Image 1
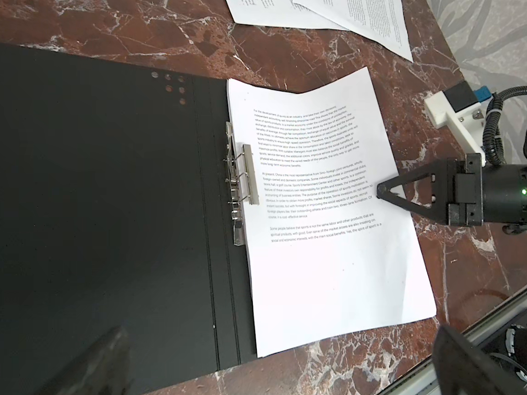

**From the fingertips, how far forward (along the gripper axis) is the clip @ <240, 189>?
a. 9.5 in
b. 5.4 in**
a. 9.5 in

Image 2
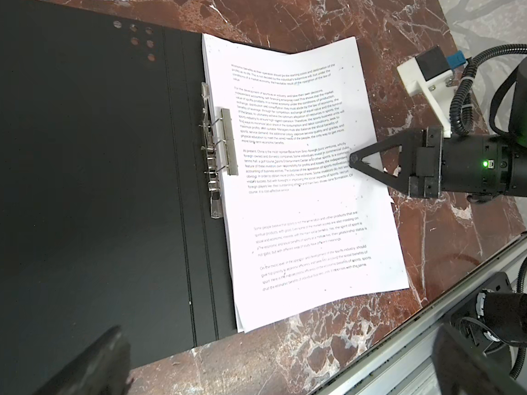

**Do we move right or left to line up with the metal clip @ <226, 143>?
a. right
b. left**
b. left

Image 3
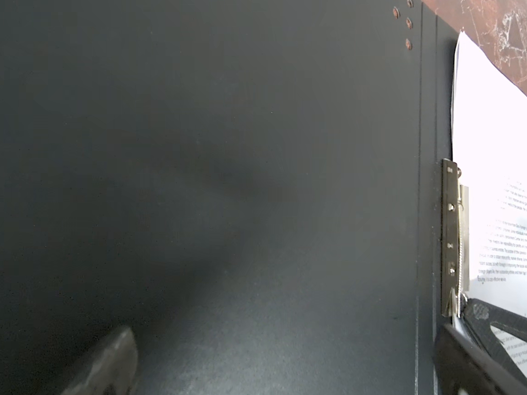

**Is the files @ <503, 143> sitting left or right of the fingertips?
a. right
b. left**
a. right

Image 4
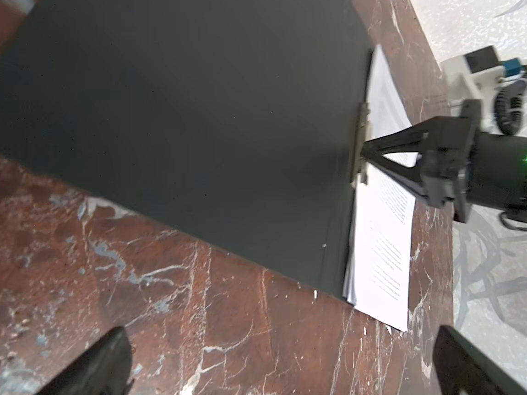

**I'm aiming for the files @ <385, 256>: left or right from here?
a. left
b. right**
b. right

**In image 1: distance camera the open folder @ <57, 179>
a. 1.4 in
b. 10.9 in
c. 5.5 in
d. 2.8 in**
b. 10.9 in

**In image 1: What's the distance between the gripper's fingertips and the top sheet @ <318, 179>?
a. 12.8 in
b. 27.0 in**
a. 12.8 in

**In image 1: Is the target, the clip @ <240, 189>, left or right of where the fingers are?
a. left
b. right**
a. left

